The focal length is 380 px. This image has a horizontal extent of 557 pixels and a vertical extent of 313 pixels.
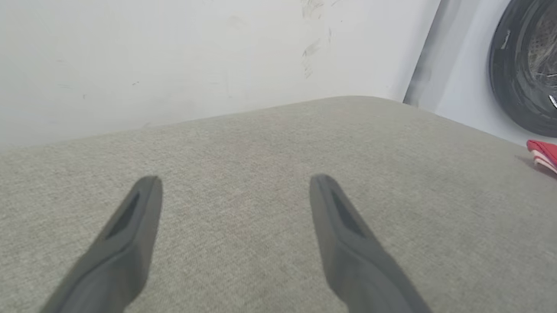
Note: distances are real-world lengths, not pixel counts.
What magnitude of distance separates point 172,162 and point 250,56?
406mm

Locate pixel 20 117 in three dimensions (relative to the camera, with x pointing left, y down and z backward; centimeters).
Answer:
(29.7, -4.5, -40.8)

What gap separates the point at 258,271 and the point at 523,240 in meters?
0.20

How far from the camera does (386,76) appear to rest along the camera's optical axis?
37.02 inches

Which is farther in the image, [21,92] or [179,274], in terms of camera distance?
[21,92]

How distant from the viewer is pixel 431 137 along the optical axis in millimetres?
433

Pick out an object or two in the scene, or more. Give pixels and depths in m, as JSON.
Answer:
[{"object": "white wall", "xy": [68, 12], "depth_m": 0.403}]

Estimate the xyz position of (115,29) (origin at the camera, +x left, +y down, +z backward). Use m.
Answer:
(0.202, -0.159, -0.452)

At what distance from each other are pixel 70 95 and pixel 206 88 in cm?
21.1

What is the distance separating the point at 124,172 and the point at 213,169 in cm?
6.2

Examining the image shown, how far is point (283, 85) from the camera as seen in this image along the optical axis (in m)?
0.73

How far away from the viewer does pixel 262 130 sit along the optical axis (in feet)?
1.19

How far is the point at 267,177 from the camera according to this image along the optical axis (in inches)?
10.71

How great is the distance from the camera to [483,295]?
0.20 metres

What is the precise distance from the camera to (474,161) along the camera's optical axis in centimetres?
38.8

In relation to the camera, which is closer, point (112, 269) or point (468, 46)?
point (112, 269)

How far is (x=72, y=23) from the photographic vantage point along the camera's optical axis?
1.349ft

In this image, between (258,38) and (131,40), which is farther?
(258,38)
